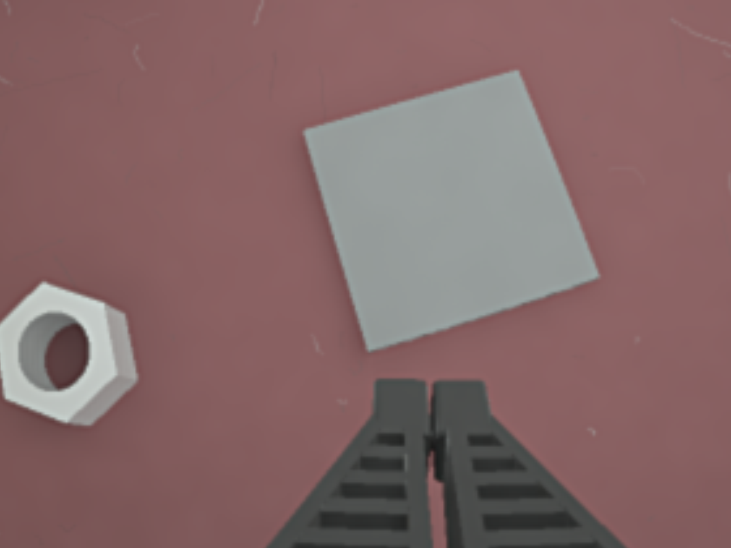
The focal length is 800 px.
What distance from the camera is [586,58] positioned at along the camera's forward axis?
0.732ft

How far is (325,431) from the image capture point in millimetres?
203

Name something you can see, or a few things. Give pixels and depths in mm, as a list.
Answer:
- tile (447, 210): 211 mm
- nut (32, 345): 202 mm

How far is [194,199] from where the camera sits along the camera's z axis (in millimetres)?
218

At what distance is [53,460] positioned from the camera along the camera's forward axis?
8.02 inches

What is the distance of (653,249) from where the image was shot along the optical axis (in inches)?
8.25

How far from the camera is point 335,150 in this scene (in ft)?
0.709
